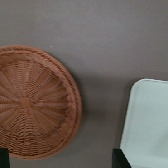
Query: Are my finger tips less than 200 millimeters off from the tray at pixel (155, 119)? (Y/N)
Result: N.
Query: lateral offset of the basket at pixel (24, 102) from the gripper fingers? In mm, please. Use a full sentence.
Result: Lining my fingers up with the basket at pixel (24, 102) takes a sideways move of 120 millimeters to the left.
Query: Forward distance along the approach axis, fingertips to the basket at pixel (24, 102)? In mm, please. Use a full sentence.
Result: The forward distance from the fingertips along the tool axis to the basket at pixel (24, 102) is 304 millimeters.
